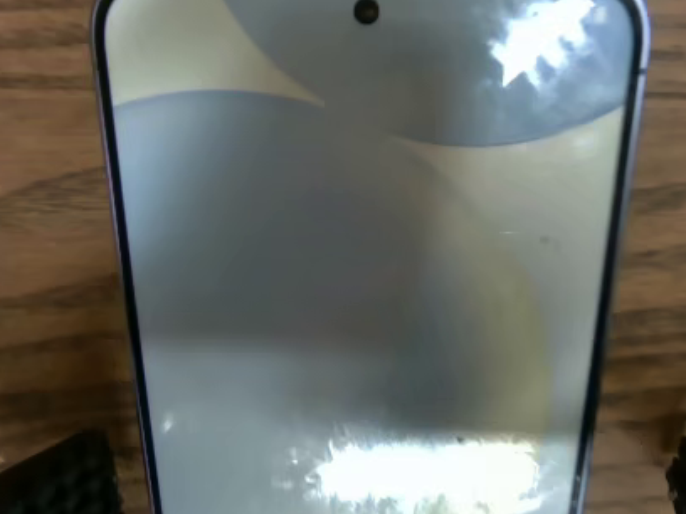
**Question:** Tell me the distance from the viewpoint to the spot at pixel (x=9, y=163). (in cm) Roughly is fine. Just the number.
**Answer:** 9

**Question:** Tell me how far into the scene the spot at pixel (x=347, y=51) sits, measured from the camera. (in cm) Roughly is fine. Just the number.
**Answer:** 8

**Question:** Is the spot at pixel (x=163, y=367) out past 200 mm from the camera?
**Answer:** Nope.

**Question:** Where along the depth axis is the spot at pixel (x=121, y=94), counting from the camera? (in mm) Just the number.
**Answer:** 81

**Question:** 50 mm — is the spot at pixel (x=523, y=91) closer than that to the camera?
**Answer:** Nope.

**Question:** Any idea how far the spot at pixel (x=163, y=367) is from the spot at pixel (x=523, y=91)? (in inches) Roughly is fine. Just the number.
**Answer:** 3

